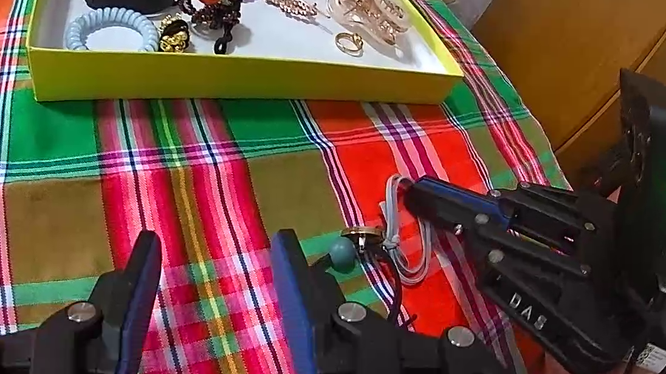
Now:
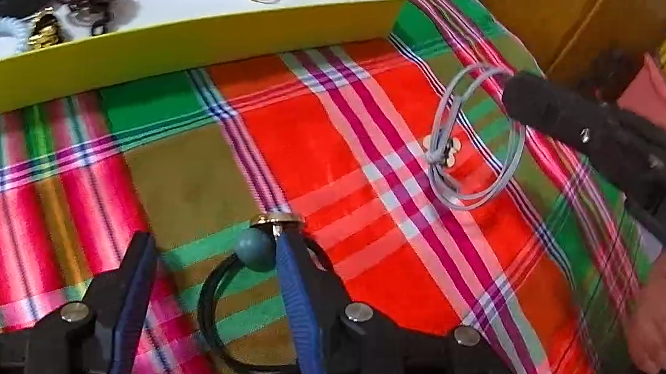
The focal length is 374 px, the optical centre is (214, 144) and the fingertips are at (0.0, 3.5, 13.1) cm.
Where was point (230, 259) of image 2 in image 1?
[323, 259]
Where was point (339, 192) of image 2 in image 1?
[400, 222]
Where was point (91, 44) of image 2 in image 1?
[221, 60]
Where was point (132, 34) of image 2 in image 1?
[256, 61]
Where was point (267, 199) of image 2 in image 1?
[351, 217]
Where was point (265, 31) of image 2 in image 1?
[355, 82]
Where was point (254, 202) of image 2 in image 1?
[342, 219]
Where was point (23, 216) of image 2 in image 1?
[153, 197]
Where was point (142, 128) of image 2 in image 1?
[258, 141]
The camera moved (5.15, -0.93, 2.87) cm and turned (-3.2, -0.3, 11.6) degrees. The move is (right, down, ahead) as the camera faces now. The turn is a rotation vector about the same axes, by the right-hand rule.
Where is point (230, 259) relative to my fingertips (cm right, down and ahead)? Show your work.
Same point in image 1: (323, 259)
Lens distortion: too large to triangulate
Estimated depth ≈ 12.7 cm
Right of the camera ≈ 0.5 cm
Down from the camera ≈ 4.1 cm
From the fingertips = (right, down, depth) - fingertips = (0.5, 4.1, 12.7) - (0.0, 3.5, 13.1) = (0.5, 0.6, -0.4) cm
Would closing now pinch that exact spot? yes
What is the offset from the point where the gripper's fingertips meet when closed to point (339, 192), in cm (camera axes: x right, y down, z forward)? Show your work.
Same point in image 1: (400, 222)
Lens distortion: too large to triangulate
Estimated depth ≈ 15.0 cm
Right of the camera ≈ 5.3 cm
Down from the camera ≈ 2.0 cm
From the fingertips = (right, down, depth) - fingertips = (5.3, 2.0, 15.0) - (0.0, 3.5, 13.1) = (5.3, -1.5, 1.9) cm
Would closing now pinch that exact spot? no
